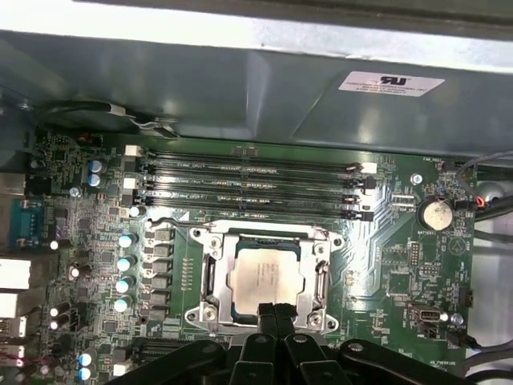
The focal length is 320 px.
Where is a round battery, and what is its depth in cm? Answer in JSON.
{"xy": [437, 213], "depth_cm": 21.2}
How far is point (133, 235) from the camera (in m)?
0.21
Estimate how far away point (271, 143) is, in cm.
21.4
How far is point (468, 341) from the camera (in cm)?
20.8
